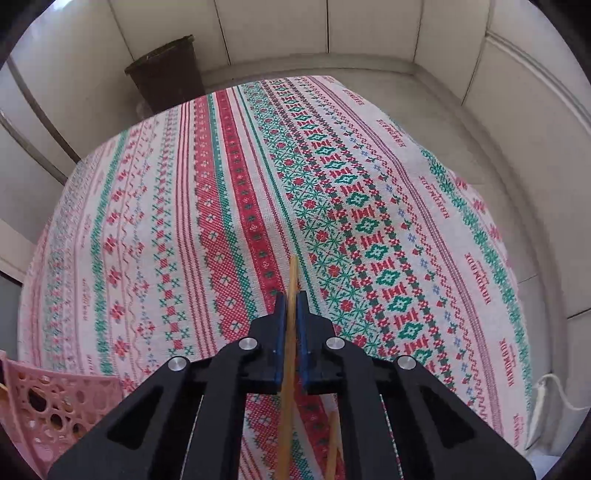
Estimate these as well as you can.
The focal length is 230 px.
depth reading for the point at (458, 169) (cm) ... 48.6
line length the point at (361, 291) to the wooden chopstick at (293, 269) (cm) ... 4.2
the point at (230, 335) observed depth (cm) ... 12.0
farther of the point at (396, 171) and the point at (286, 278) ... point at (396, 171)
